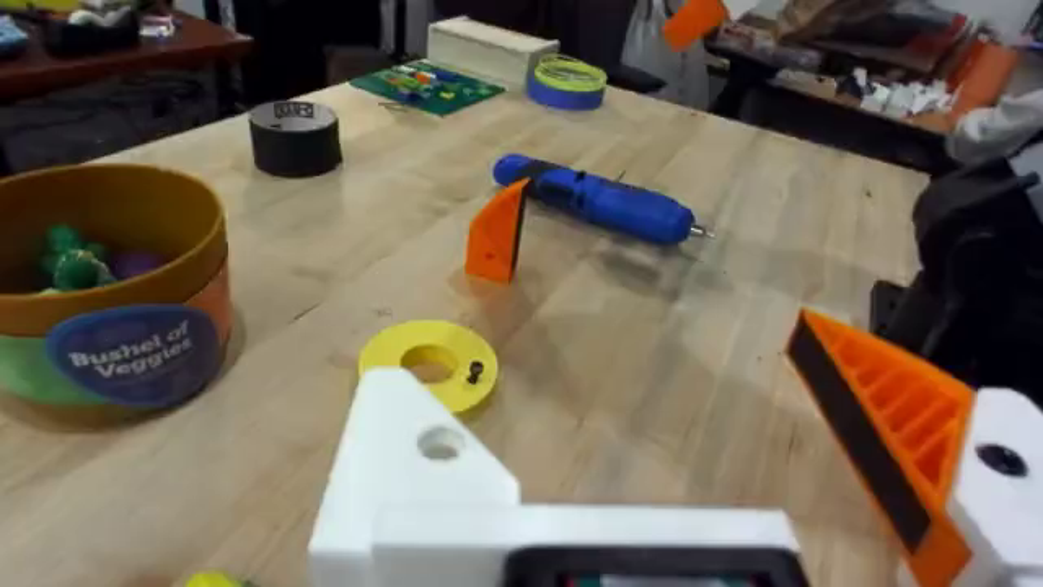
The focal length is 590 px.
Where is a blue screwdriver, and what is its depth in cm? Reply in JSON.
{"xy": [628, 209], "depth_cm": 55.4}
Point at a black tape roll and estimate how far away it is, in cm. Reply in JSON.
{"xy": [295, 136], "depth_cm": 56.9}
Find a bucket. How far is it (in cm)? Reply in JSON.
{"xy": [114, 344], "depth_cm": 29.0}
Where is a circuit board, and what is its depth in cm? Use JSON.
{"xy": [435, 90], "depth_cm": 83.4}
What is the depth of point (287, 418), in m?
0.348
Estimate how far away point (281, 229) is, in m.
0.510
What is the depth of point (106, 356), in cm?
29.2
